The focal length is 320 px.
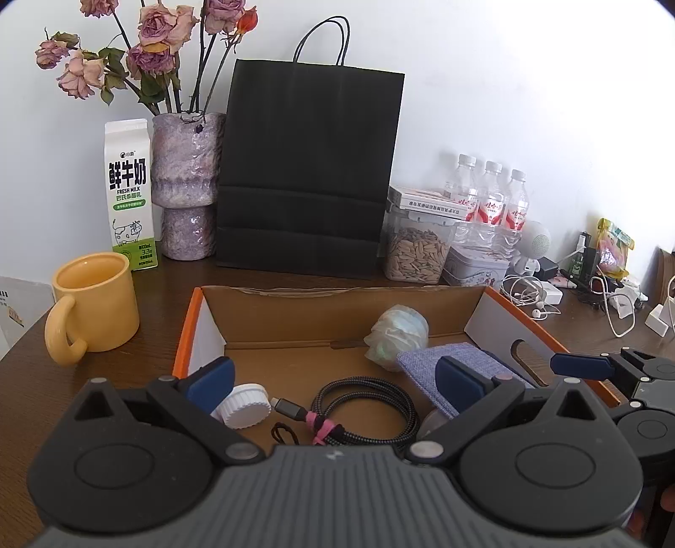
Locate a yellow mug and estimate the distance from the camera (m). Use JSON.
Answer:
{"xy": [95, 304], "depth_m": 0.236}

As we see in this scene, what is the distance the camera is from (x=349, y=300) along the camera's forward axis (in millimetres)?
312

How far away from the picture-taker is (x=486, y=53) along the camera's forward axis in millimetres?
444

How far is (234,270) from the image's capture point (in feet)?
1.566

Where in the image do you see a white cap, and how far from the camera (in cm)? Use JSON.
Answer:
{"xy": [247, 405], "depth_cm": 20.0}

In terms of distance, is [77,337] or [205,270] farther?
[205,270]

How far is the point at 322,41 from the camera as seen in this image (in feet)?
1.398

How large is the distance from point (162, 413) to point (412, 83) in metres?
0.594

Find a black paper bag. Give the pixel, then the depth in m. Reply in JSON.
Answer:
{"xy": [308, 173], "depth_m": 0.437}

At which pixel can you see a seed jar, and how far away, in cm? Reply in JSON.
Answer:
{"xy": [416, 253], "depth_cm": 48.8}

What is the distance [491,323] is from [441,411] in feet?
0.605

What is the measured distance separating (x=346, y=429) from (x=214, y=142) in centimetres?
42.3

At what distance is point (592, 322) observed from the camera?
1.504 ft

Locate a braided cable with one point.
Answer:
[363, 405]

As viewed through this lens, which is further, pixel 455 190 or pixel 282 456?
pixel 455 190

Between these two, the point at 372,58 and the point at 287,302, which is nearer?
the point at 287,302

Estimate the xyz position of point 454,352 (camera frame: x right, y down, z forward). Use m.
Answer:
(0.108, 0.064, 0.267)

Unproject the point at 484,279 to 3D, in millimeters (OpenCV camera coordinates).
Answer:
(254, -3, 498)

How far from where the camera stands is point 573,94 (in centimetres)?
47.0

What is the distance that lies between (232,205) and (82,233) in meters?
0.431

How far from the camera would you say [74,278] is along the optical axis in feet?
0.863

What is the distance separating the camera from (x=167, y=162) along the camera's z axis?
39.5cm

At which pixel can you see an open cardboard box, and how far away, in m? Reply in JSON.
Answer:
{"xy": [422, 304], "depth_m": 0.339}
